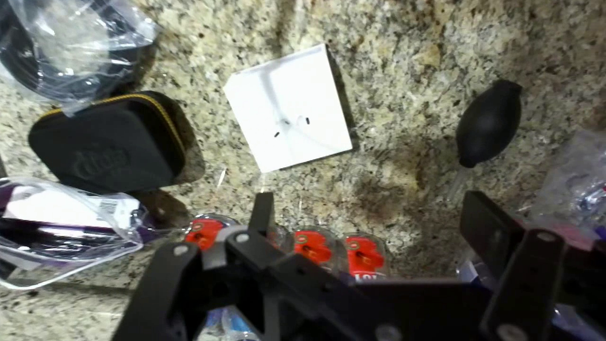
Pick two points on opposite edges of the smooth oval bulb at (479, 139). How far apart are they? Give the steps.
Physical size ~ 5.0 cm
Edges: (457, 125), (500, 152)
Size in pixels = sqrt((500 - 457)**2 + (152 - 125)**2) = 51 px
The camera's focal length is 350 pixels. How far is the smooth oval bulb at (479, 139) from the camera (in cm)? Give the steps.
Distance = focal length * physical size / size in pixels = 350 * 5.0 / 51 = 34.3 cm
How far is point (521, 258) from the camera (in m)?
0.10
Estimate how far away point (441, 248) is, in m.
0.49
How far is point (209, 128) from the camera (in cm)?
39.5
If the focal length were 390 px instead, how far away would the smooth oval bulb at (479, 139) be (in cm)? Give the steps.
Distance = focal length * physical size / size in pixels = 390 * 5.0 / 51 = 38.2 cm
